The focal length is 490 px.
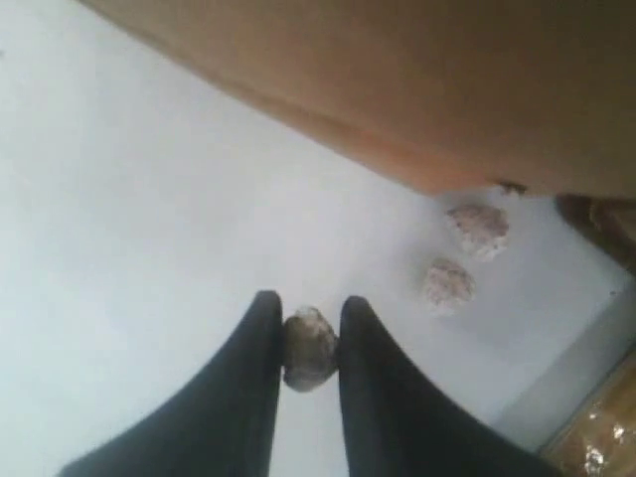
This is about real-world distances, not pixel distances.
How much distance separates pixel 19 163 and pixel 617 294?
0.726 ft

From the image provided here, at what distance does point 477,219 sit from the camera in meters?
0.18

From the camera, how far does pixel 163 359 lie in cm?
16.6

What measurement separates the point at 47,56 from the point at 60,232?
0.184 feet

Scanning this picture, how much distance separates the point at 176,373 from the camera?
0.547 ft

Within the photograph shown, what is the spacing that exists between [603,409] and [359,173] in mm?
125

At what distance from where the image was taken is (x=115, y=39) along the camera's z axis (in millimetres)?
159

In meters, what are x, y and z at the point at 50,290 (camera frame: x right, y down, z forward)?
(-0.087, 0.024, 0.161)

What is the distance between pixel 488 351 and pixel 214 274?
4.32 inches

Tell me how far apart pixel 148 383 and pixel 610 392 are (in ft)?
0.55

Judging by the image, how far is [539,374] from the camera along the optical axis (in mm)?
191

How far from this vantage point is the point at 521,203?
19.1 cm

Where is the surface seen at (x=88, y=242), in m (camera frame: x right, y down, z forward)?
(-0.075, 0.009, 0.162)

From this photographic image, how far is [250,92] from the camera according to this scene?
0.16 meters

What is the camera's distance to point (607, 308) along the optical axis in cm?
19.4

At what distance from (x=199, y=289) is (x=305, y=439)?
0.210ft

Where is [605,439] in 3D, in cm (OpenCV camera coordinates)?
(10.3, 8.0, 17.6)

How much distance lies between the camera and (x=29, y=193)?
15.9 cm
